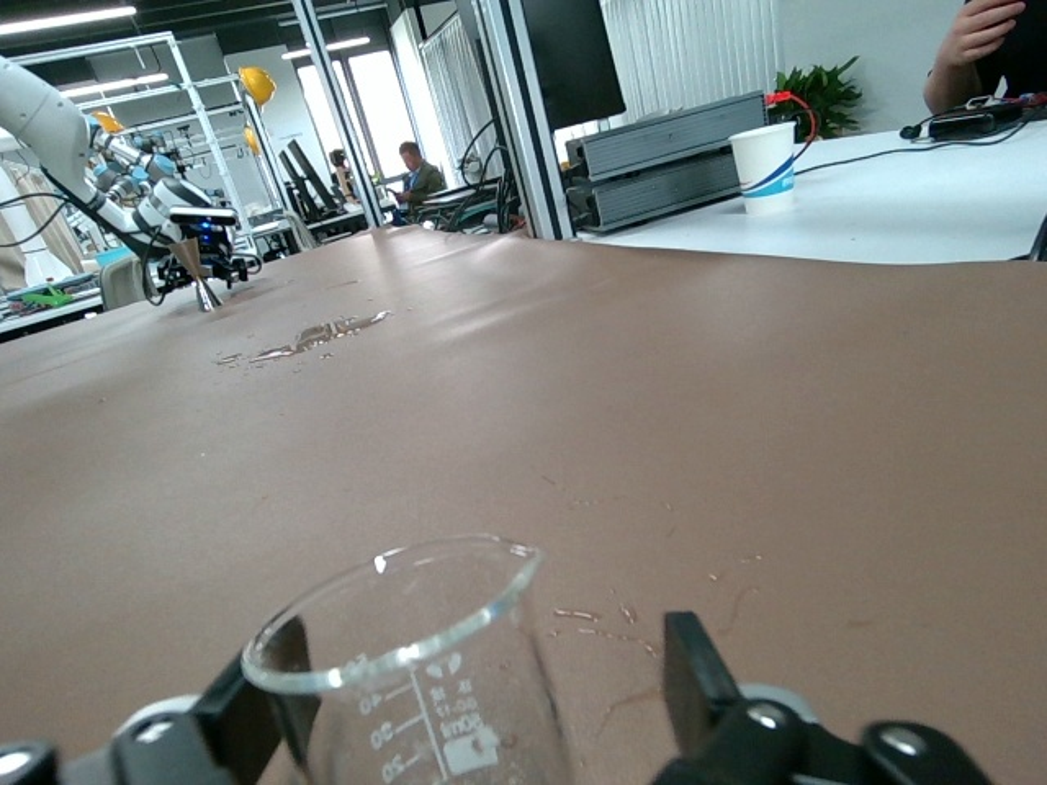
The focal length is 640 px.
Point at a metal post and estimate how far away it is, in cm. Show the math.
Position in the image: (503, 25)
Edge pixels: (503, 123), (546, 114)
Size in pixels = sqrt((546 - 503)^2 + (123 - 114)^2) = 44 px
Actual size ≈ 4.8 cm
Distance = focal length * actual size / size in pixels = 640 * 4.8 / 44 = 69.8 cm
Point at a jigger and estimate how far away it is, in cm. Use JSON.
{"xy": [187, 252], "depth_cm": 98.0}
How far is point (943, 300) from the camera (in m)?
0.318
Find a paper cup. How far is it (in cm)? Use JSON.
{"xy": [761, 151], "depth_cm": 66.3}
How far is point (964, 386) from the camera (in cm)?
23.9
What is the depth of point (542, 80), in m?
1.159
